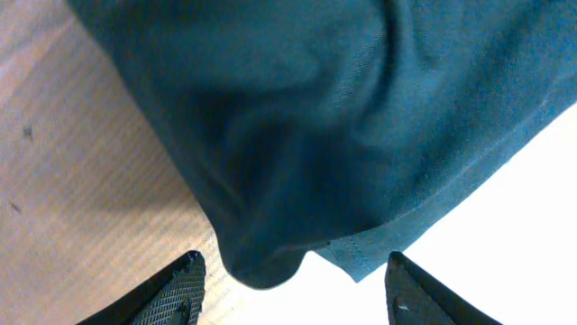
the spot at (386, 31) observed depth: 4.7 in
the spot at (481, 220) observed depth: 5.8 in
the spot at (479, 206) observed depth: 5.8 in
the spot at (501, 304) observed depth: 6.0 in
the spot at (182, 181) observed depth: 5.7 in
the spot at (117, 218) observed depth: 5.8 in
